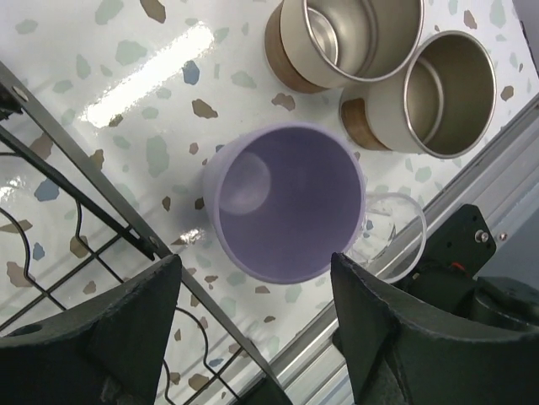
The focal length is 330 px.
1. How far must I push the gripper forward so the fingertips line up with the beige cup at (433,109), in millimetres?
Measured along the approach axis, the fingertips are short of the beige cup at (433,109) by 147 millimetres.
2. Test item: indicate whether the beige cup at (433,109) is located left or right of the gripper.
With the gripper as reference, the beige cup at (433,109) sits to the right.
